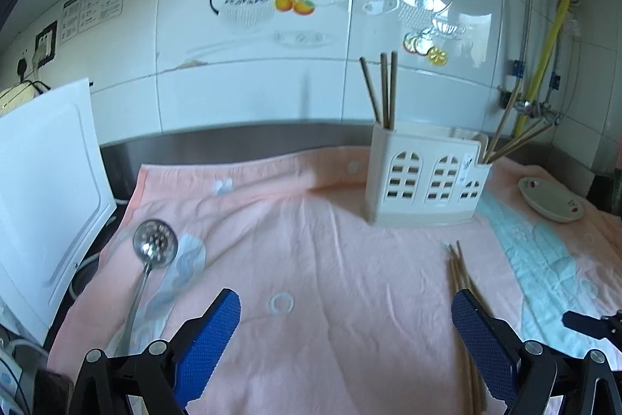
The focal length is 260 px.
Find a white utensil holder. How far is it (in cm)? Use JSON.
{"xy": [425, 176], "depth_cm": 34.9}
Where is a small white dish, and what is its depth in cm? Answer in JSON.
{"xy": [551, 200], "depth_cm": 50.5}
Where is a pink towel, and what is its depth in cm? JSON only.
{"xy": [334, 388], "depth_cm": 18.8}
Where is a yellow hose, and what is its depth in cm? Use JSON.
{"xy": [532, 93], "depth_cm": 47.0}
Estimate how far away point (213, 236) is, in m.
0.33
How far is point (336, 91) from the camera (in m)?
0.42
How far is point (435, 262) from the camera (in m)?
0.33
